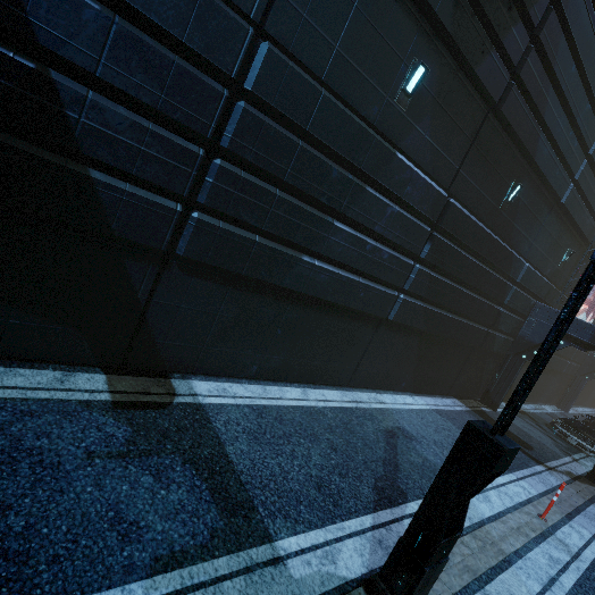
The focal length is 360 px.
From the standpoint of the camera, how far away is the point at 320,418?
808 cm

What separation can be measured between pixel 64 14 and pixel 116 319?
4112 mm

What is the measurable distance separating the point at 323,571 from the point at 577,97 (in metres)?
13.6

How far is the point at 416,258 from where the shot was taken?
9.66m

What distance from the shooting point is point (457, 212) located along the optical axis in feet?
31.0

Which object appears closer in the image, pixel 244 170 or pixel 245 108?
pixel 245 108

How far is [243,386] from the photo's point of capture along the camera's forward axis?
7.95 m

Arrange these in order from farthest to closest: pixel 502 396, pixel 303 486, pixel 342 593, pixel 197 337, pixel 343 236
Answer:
pixel 502 396 > pixel 343 236 > pixel 197 337 > pixel 303 486 > pixel 342 593

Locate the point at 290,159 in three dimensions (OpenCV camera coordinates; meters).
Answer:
(-0.11, -2.44, 6.37)

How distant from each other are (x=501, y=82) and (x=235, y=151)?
6.99 m

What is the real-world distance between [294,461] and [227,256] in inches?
147

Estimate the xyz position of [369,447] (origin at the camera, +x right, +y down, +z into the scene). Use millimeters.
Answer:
(1566, 3215, 7777)

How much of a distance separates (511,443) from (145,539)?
13.3 feet

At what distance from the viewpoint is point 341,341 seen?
942cm

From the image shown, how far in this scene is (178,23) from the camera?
15.7 ft

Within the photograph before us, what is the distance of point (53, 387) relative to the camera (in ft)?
18.2

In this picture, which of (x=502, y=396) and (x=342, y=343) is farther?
(x=502, y=396)

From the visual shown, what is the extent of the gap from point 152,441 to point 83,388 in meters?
1.43

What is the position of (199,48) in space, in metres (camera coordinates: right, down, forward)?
(-1.34, -3.44, 5.02)

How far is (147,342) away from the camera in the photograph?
6.67 meters

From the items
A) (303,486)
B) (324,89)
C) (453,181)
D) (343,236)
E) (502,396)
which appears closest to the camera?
(303,486)

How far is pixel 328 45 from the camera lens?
6099 mm

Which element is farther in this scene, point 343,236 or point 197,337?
point 343,236
